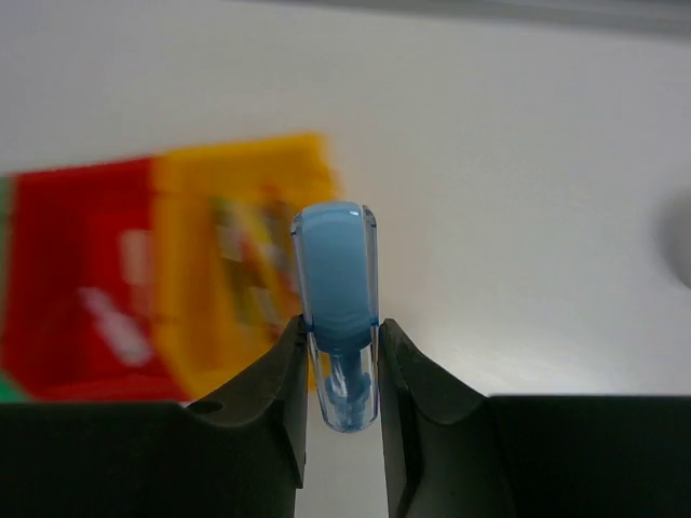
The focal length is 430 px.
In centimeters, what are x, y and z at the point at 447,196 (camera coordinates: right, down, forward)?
(8.1, -5.5, 35.6)

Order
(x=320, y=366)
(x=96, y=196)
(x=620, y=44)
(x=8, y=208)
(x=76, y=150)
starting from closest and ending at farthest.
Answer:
1. (x=320, y=366)
2. (x=8, y=208)
3. (x=96, y=196)
4. (x=620, y=44)
5. (x=76, y=150)

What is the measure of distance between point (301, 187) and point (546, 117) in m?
0.219

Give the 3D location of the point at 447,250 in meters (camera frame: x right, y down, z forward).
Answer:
(0.079, -0.009, 0.346)

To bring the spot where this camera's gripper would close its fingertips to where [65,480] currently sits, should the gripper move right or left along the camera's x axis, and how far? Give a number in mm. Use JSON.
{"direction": "left", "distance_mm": 19}

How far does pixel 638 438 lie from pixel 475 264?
0.319m

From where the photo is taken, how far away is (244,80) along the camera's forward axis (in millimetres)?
402

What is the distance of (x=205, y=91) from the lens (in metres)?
0.404

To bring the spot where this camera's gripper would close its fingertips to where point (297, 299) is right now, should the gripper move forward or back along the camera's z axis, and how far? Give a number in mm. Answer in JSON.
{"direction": "forward", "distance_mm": 189}

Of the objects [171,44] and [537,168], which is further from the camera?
[171,44]

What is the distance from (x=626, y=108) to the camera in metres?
0.357

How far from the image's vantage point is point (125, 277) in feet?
1.189

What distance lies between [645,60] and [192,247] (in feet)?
1.345

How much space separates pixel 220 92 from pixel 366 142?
0.151m

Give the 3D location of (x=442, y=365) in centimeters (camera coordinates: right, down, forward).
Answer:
(7.0, 8.0, 32.7)

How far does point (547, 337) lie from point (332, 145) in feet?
0.785

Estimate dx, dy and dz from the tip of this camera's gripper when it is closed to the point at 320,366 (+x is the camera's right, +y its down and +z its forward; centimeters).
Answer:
(-0.8, 1.1, -0.8)

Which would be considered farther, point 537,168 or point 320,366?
point 537,168

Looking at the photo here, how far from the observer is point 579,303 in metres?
0.326

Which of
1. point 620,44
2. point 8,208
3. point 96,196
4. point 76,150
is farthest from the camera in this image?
point 76,150

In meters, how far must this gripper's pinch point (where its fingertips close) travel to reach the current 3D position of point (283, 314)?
0.196

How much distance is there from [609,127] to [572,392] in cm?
22.1

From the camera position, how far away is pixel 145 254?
0.357 metres

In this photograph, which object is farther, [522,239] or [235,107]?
[235,107]

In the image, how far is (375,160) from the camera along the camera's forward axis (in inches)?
14.58

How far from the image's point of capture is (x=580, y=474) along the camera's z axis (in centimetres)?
3.1

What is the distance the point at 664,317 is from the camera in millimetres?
318
